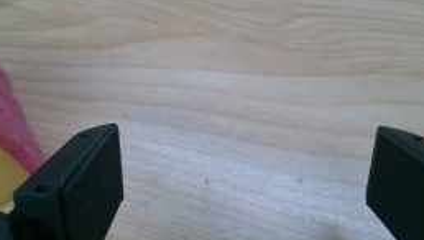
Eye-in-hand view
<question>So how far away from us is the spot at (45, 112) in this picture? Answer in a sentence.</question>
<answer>The camera is separated from the spot at (45, 112) by 0.154 metres.</answer>
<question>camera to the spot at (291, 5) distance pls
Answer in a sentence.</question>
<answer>Along the camera's viewing axis, the spot at (291, 5) is 0.183 metres out.</answer>
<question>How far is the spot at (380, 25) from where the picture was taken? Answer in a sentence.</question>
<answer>The depth of the spot at (380, 25) is 0.170 metres.</answer>
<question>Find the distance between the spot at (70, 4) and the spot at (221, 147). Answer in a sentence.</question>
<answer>The segment joining the spot at (70, 4) and the spot at (221, 147) has a length of 0.124 metres.</answer>
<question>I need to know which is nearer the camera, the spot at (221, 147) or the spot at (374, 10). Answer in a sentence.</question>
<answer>Depth-wise, of the spot at (221, 147) and the spot at (374, 10), the nearer is the spot at (221, 147).</answer>
